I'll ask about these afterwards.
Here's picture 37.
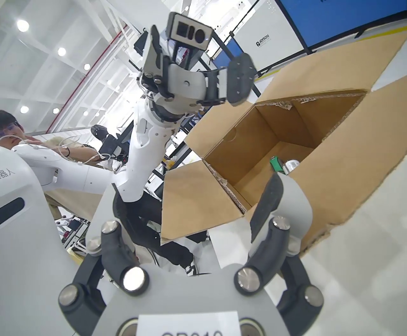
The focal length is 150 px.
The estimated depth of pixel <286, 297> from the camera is 71 mm.
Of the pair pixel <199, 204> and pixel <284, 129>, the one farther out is pixel <284, 129>.
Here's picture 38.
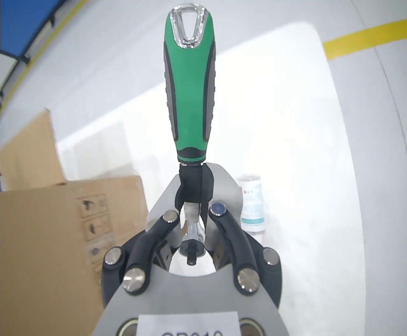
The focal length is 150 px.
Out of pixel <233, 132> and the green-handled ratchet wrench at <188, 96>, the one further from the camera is pixel <233, 132>.
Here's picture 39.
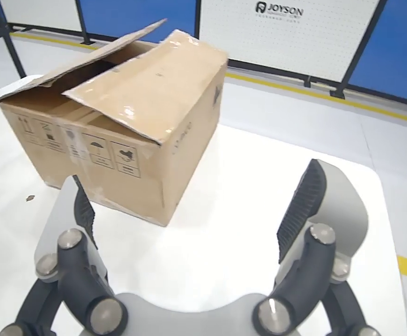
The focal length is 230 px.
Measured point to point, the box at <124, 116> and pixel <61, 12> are 3312 mm apart.
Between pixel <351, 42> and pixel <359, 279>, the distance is 2243 mm.
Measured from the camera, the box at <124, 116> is 240 mm away.
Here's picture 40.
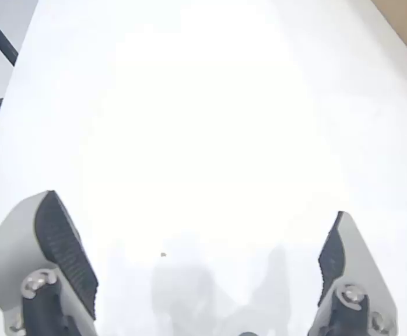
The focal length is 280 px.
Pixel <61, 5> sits 369 mm from the camera.
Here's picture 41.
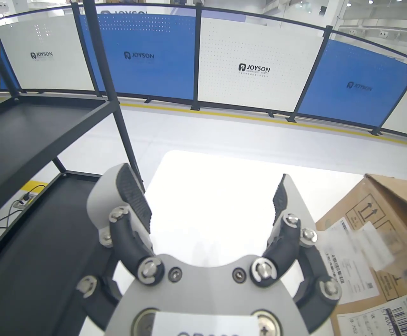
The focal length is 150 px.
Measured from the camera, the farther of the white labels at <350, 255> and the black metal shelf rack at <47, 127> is the black metal shelf rack.
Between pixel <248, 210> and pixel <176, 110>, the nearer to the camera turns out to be pixel <248, 210>.
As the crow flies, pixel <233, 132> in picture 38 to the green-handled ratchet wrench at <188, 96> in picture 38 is 213 mm.
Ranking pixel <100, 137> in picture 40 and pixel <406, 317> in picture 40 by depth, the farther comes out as pixel <100, 137> in picture 40.
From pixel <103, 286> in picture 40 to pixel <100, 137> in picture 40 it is 132 mm.
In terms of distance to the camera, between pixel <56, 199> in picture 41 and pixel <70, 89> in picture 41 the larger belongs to pixel <70, 89> in picture 41.
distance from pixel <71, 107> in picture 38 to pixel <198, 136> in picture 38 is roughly 1941 mm
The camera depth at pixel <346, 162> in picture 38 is 217 mm.
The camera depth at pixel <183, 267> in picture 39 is 312 mm.
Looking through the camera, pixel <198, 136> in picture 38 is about 94 mm away.
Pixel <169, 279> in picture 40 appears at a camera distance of 177 mm.
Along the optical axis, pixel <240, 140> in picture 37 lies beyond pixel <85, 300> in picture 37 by 440 mm.
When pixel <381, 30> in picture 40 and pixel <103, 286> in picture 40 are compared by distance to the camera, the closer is pixel <103, 286> in picture 40.
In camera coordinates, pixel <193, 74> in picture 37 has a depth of 209 mm.
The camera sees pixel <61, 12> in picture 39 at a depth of 2490 mm.
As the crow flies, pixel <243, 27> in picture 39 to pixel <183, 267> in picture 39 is 2343 mm.
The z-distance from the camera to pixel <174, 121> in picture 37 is 290 mm.
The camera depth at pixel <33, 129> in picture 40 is 270 mm.
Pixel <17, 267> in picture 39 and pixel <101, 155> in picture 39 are 185 mm apart.
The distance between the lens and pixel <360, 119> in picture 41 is 2163 mm.
